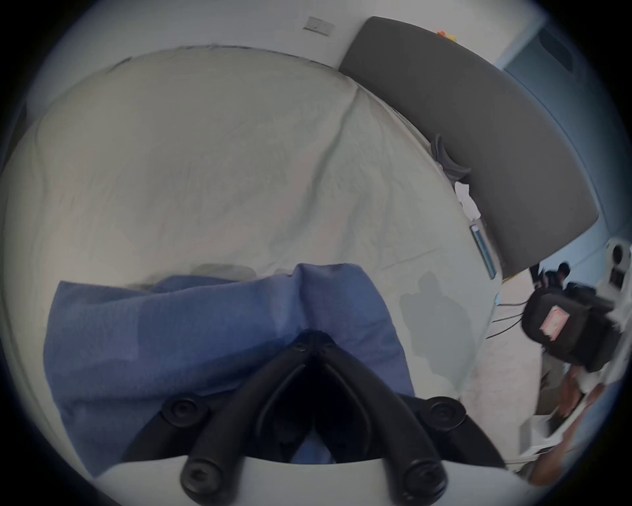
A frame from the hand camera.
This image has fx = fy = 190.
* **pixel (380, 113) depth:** 499 mm
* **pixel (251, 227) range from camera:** 153 mm
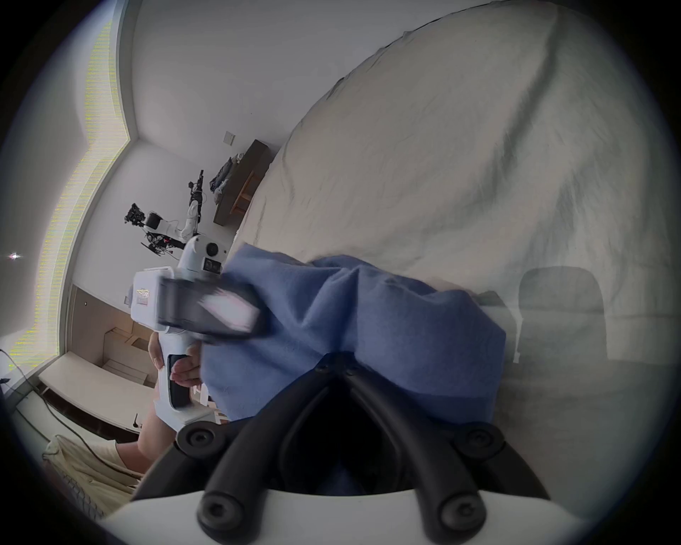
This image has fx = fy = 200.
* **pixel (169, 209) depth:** 1713 mm
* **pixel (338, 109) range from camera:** 487 mm
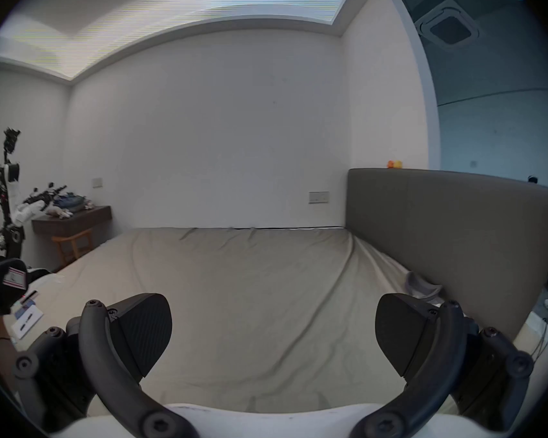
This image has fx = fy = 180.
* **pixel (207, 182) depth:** 1394 mm
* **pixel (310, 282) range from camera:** 769 mm
